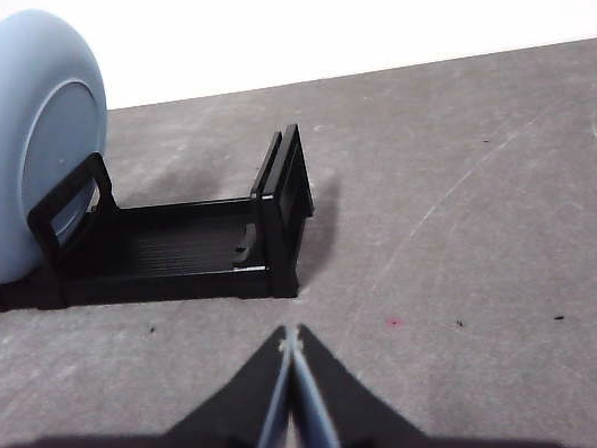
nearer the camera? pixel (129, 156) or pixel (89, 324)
pixel (89, 324)
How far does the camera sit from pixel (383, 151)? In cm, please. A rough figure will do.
about 51 centimetres
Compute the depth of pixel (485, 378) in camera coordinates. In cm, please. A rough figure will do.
about 26 centimetres
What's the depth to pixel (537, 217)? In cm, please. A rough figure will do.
about 37 centimetres
